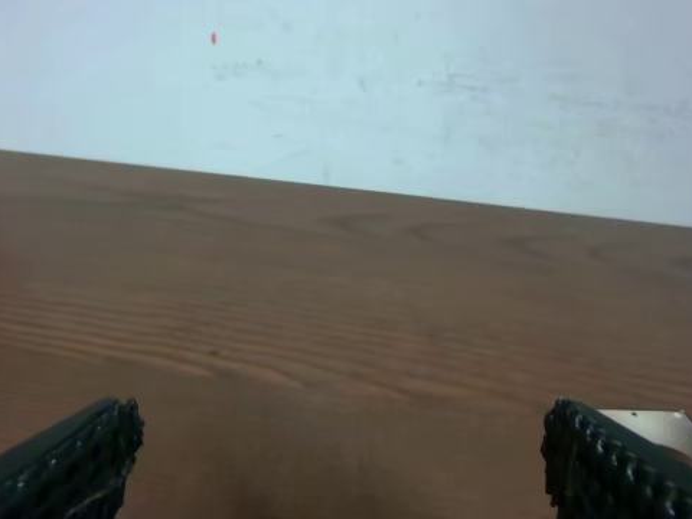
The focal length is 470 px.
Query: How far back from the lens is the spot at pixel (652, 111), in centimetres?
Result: ~54.6 cm.
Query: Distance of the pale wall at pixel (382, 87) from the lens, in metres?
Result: ~0.549 m.
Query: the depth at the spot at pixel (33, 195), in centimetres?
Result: ~51.5 cm.
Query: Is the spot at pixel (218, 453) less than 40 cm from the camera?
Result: Yes.
